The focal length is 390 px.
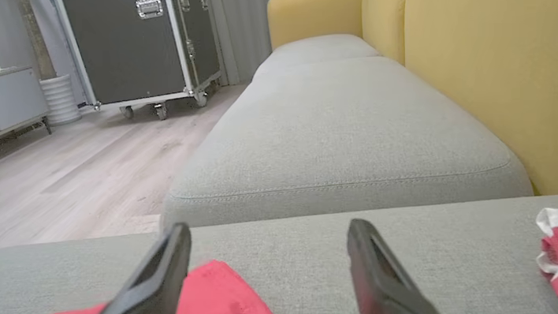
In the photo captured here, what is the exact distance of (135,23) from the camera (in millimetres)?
2465

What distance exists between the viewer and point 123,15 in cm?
245.3

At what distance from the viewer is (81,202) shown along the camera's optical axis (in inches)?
59.51

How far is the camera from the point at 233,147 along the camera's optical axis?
687 millimetres

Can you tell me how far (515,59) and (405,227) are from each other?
433 mm

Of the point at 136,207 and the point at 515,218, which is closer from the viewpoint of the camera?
the point at 515,218

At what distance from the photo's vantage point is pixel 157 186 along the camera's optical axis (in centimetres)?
154.0

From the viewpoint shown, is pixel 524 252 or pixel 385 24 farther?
pixel 385 24

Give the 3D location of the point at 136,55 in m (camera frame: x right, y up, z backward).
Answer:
(-0.909, 0.642, -2.536)

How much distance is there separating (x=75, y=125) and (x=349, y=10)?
2165 mm

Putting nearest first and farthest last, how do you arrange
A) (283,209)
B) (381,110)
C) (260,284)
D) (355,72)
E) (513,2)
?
(260,284) → (283,209) → (513,2) → (381,110) → (355,72)

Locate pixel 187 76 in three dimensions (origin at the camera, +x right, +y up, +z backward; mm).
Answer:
(-589, 511, -2567)

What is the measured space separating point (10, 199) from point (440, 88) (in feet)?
5.738

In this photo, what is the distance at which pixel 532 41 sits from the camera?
581 mm

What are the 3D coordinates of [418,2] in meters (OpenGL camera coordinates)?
(0.416, 0.456, -1.231)

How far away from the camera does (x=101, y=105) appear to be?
2670mm

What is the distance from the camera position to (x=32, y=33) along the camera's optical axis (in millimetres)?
2953

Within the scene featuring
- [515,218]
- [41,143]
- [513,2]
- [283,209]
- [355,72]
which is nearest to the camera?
[515,218]

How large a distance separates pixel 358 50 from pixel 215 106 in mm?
1304

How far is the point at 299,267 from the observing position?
30.0cm

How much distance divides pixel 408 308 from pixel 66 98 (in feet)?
11.420

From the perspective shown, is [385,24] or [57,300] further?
[385,24]

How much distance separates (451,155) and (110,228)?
1086mm
